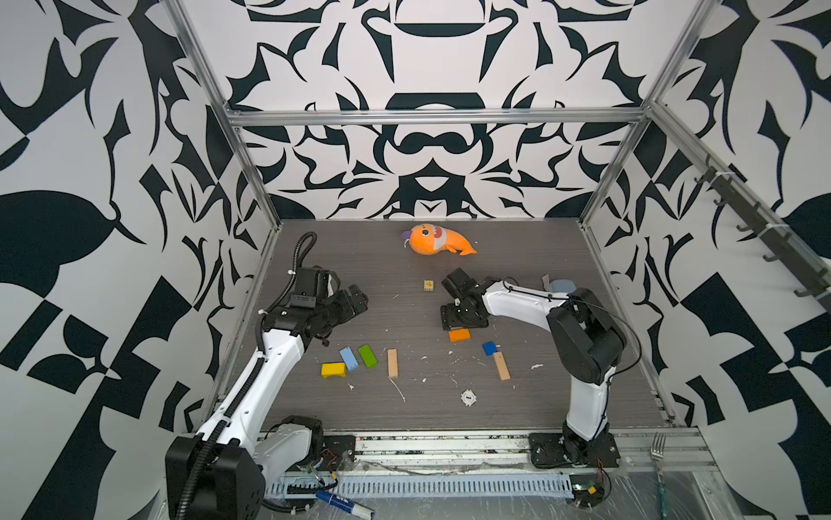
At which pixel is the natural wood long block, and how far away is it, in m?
(501, 364), 0.877 m
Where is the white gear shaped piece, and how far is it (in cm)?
(468, 397), 83.3 cm
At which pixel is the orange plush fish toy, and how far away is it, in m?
(423, 239), 1.068 m
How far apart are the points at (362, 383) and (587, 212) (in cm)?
99.7
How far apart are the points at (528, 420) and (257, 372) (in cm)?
64.5
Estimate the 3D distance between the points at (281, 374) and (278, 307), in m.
0.122
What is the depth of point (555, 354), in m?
0.549
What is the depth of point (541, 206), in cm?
124.2
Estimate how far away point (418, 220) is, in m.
1.277
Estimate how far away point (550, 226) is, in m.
1.263
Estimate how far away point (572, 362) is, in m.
0.530
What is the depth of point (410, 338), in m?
0.933
